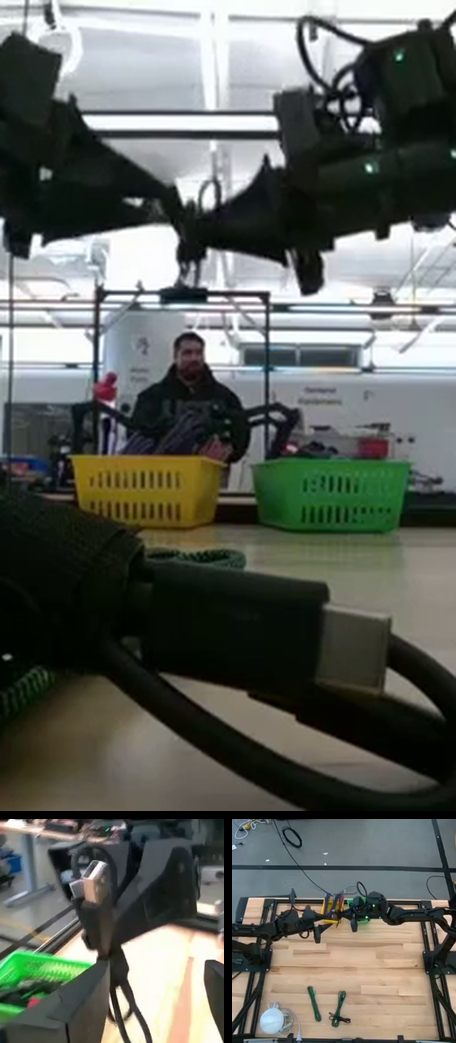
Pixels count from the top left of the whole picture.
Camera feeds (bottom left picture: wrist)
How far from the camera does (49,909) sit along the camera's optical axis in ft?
8.623

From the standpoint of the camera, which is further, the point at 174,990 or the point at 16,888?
the point at 16,888

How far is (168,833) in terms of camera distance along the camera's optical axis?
0.582ft

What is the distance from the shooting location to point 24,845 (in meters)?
2.655

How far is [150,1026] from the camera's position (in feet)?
1.178

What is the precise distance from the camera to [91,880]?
12.3 centimetres

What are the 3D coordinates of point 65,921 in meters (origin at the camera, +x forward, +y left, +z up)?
(2.425, 0.422, 0.085)

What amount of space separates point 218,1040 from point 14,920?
2.319 m

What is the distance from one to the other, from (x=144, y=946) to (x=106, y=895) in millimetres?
417

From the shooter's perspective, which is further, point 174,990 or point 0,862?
point 0,862

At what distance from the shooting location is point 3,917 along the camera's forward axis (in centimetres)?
242.4

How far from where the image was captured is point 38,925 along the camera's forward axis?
7.679 feet

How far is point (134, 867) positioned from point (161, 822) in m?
0.044

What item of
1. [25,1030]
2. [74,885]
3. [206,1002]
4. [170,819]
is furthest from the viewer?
[206,1002]

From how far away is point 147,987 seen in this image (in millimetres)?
429

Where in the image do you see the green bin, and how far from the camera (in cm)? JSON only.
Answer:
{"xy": [32, 981], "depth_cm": 38.4}

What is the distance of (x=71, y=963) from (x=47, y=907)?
7.729 feet

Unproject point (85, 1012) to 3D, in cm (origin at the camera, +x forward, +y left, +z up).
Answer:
(7.1, 0.7, -2.2)
